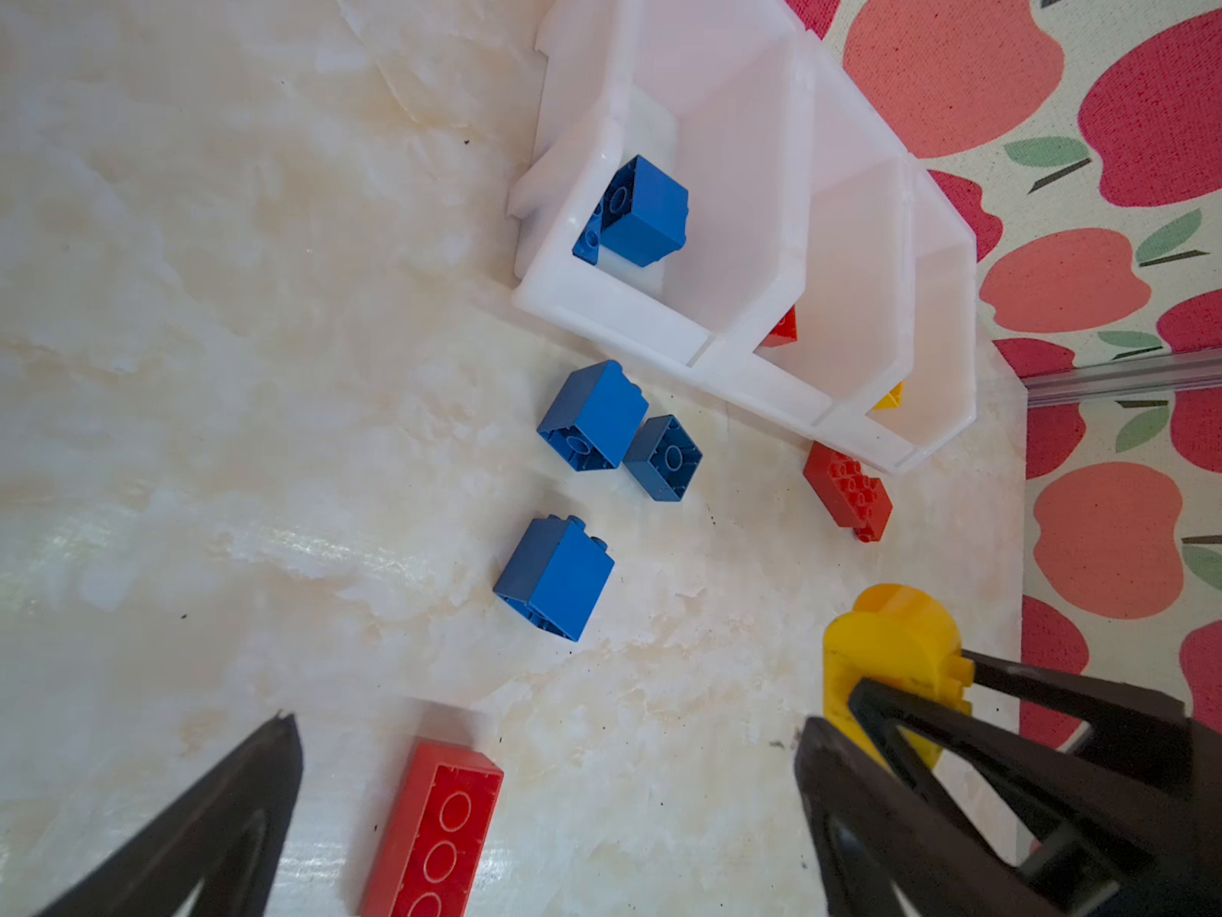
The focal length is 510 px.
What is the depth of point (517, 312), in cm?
25.0
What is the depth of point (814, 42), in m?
0.27
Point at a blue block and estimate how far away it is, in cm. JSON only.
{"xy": [560, 565], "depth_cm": 21.7}
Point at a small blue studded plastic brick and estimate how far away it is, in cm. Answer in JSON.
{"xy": [661, 460], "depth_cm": 27.2}
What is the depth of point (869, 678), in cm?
19.1
